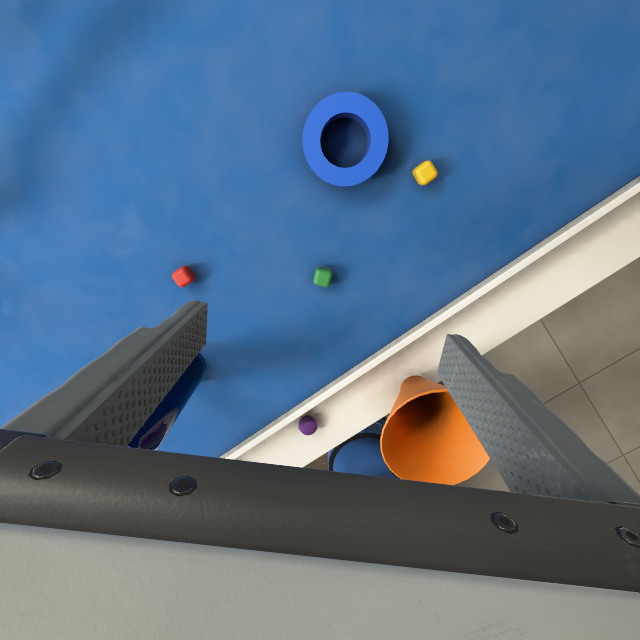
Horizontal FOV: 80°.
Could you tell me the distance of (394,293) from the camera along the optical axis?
36.3 cm

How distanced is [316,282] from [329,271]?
0.050ft

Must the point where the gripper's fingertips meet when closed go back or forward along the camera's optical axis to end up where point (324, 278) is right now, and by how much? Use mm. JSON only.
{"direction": "forward", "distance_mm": 134}

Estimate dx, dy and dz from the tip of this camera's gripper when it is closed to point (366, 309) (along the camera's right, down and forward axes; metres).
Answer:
(0.042, -0.020, 0.160)

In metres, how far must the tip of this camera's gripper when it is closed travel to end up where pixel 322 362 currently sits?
0.18

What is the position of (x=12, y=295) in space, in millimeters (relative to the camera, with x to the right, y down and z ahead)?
(-297, -24, 367)

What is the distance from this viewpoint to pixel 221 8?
0.954ft

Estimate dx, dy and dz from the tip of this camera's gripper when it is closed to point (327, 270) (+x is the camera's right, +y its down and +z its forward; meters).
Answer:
(0.004, -0.055, 0.135)

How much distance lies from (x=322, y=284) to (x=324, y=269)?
0.045 feet

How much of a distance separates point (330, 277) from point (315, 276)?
0.045ft

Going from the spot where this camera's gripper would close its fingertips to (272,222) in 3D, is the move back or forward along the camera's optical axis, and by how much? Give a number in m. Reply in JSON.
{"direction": "forward", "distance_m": 0.134}

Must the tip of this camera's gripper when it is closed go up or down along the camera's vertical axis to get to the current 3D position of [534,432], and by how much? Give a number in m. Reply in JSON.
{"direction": "down", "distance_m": 0.026}

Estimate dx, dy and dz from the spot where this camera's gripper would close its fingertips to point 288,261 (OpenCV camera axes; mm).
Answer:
(-32, -65, 146)

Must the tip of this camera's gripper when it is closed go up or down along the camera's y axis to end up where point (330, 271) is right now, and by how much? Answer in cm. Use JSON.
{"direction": "up", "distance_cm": 5.4}

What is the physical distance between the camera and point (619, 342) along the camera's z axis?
1.34 m

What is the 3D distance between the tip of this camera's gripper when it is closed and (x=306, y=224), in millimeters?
166

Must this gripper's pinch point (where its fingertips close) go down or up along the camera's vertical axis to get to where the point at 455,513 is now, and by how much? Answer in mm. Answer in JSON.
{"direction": "down", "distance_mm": 26}

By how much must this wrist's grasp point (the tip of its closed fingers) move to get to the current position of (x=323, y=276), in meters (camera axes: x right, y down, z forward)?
(0.000, -0.049, 0.134)

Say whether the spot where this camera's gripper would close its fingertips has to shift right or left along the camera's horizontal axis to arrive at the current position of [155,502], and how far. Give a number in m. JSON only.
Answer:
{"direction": "left", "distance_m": 0.030}

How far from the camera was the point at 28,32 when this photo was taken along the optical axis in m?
0.30
